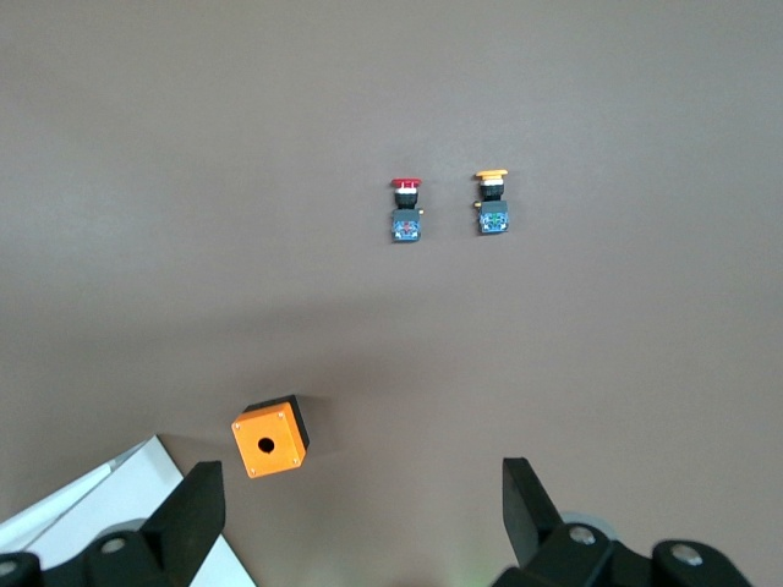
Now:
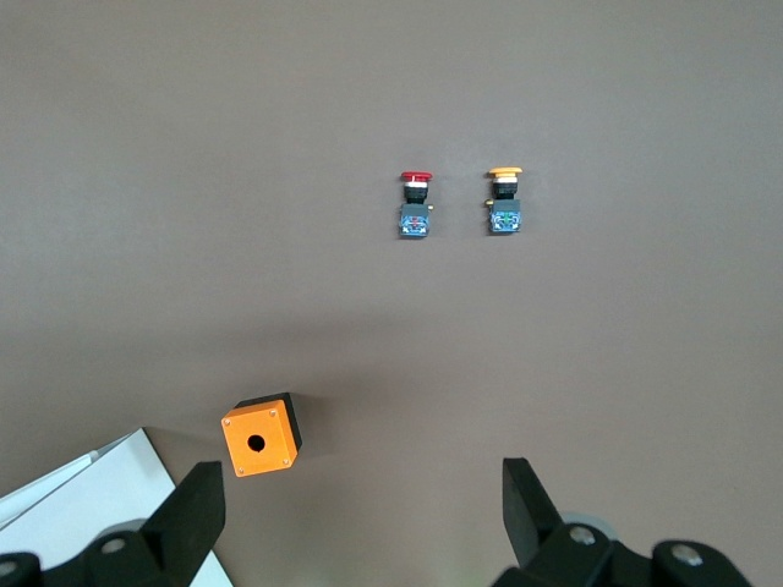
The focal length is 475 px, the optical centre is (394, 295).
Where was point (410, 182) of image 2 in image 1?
[400, 189]
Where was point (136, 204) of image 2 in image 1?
[137, 222]
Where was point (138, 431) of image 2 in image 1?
[153, 438]
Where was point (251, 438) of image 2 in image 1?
[261, 440]
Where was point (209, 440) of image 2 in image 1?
[221, 444]
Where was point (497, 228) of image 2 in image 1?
[486, 228]
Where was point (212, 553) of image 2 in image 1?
[230, 550]
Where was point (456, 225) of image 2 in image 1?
[447, 227]
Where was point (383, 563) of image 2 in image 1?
[393, 551]
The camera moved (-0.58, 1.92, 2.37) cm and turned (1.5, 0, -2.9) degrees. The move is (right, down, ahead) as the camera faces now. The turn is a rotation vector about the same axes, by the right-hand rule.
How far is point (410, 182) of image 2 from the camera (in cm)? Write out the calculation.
Same point in image 1: (400, 189)
Lens distortion: small
With the camera's turn undone = (400, 189) rotated by (-1.5, 0, 2.9) degrees = (405, 202)
Shift in y = 202 - 182 = 20 px
Pixels from centre = 202 - 295 = -93 px
Depth = (focal length · move down - pixels from centre · move ahead) / shift = (475 · 1.92 - (-93) · 2.37) / 20 = (912 - (-220.41)) / 20 = 1132.41 / 20 = 56.6 cm
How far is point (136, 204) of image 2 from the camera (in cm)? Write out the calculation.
Same point in image 1: (137, 222)
Lens distortion: small
With the camera's turn undone = (137, 222) rotated by (-1.5, 0, 2.9) degrees = (142, 222)
Shift in y = 222 - 204 = 18 px
Pixels from centre = 222 - 295 = -73 px
Depth = (focal length · move down - pixels from centre · move ahead) / shift = (475 · 1.92 - (-73) · 2.37) / 18 = (912 - (-173.01)) / 18 = 1085.01 / 18 = 60.3 cm
